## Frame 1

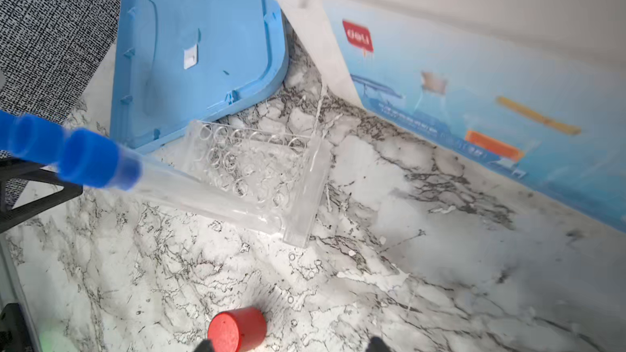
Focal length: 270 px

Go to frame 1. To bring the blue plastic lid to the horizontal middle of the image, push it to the right.
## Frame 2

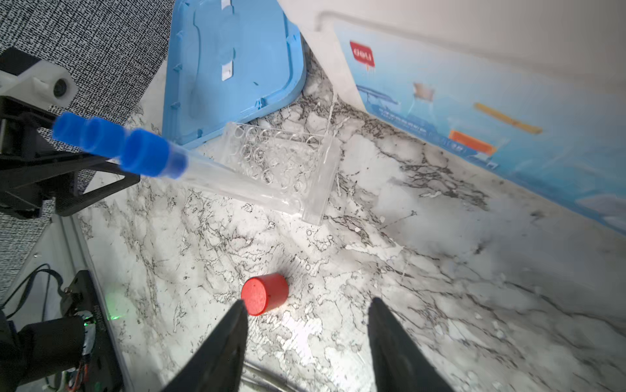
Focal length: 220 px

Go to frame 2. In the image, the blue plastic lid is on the left.
